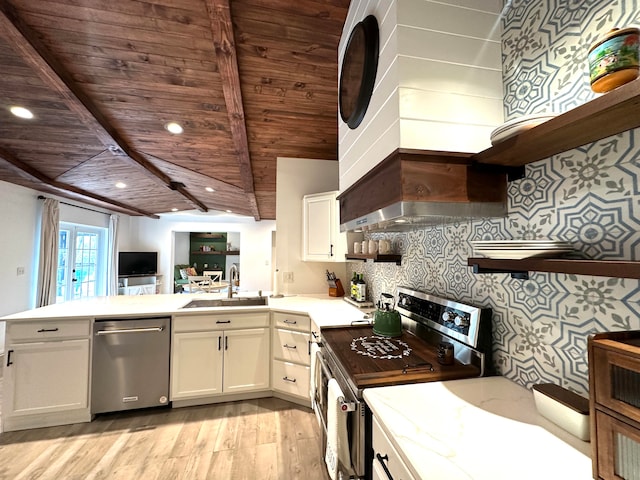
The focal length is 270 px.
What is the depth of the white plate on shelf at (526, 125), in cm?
82.6
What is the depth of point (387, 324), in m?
1.642
